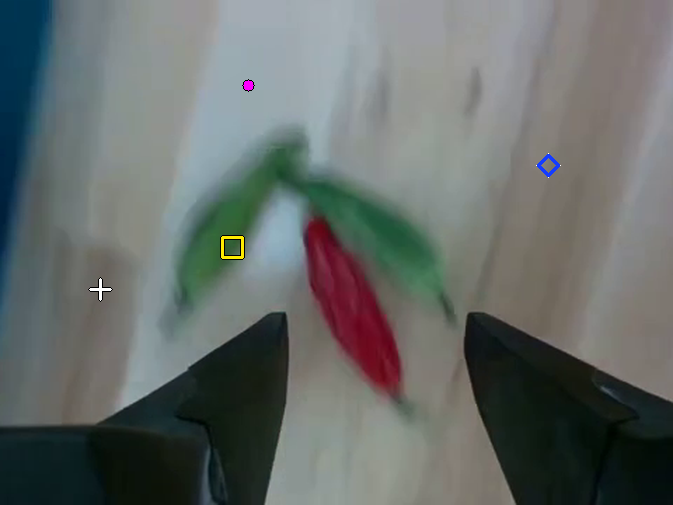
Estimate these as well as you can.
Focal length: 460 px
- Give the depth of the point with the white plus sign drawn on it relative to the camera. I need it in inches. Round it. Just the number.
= 5
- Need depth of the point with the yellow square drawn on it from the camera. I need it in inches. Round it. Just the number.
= 5
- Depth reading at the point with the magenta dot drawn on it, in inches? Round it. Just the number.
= 5
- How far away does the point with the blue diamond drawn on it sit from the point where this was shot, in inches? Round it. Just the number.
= 5
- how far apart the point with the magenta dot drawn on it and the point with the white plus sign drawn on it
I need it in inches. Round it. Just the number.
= 3
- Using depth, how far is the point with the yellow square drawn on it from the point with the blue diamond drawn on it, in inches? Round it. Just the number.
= 4
